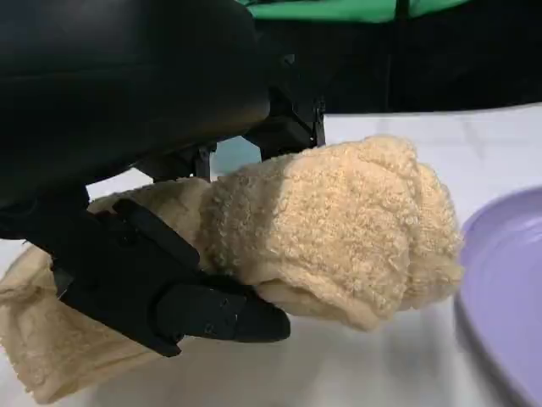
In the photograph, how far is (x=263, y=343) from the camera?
0.556ft

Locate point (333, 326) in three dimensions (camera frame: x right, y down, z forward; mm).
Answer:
(30, 63, 172)

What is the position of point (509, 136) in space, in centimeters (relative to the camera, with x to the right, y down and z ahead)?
(22.9, -6.7, 32.4)

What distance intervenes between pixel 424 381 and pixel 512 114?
0.350m

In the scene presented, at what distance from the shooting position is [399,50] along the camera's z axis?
0.708 meters

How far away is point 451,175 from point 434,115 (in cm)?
14.9

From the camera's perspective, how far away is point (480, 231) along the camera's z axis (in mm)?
194

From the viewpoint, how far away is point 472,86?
26.23 inches

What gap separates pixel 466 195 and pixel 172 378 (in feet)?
0.770

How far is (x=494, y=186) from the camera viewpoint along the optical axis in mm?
257

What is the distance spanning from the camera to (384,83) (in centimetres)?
75.7

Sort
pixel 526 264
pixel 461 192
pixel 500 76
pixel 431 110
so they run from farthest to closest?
pixel 431 110 > pixel 500 76 > pixel 461 192 > pixel 526 264

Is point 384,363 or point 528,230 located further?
point 528,230

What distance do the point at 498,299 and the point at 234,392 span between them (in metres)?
0.138

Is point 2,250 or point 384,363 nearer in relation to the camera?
point 384,363

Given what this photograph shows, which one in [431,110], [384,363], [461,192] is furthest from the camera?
[431,110]

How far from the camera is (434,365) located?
0.147 m

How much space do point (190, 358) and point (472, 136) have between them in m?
0.331

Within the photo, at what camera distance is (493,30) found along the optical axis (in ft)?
2.001

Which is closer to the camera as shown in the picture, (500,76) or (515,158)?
(515,158)

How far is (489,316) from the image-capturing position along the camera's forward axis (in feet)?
0.527

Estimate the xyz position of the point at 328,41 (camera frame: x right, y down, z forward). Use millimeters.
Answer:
(121, -375, 761)
